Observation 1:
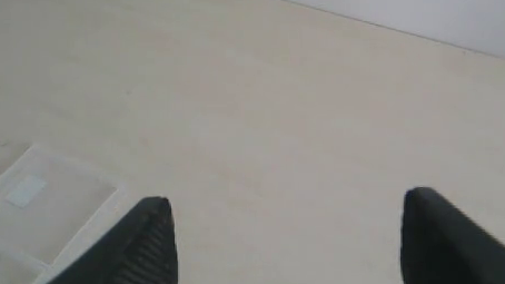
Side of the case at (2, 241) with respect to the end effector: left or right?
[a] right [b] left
b
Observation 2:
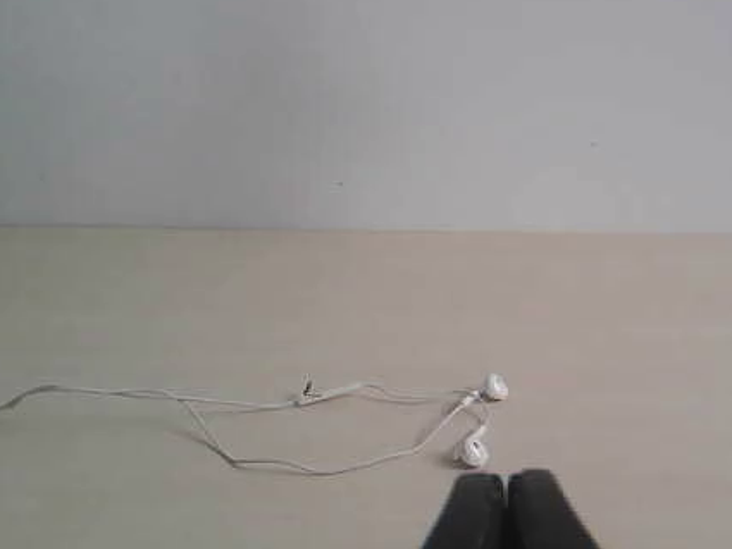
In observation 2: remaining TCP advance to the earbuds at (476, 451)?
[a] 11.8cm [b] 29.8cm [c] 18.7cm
b
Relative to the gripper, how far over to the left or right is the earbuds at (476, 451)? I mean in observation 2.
0.7cm left
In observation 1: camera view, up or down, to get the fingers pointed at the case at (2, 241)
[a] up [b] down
b
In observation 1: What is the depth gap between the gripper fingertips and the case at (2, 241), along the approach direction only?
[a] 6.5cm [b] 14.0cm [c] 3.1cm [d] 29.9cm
d
